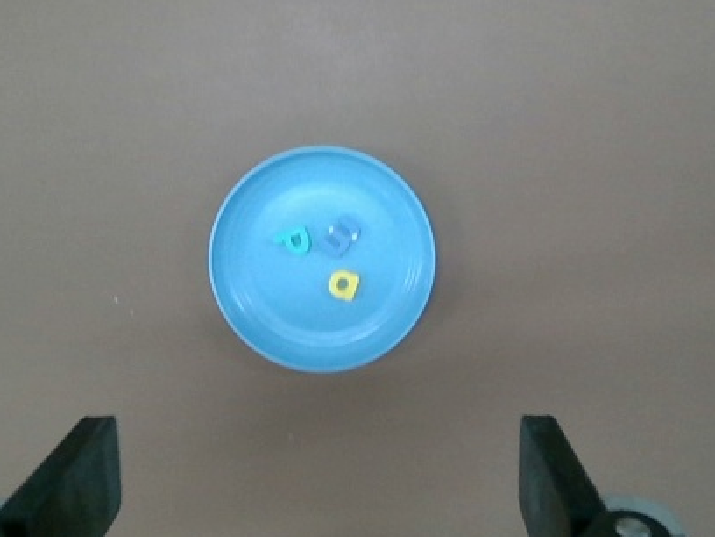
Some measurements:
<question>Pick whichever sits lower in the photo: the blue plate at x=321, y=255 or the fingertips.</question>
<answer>the fingertips</answer>
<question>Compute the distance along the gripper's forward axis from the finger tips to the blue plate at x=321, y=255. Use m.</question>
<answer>about 0.443m</answer>
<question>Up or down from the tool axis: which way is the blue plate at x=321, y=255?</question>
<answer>down</answer>
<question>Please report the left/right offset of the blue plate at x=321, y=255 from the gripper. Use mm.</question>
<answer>29mm to the left</answer>
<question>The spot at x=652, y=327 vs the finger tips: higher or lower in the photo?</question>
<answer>higher</answer>
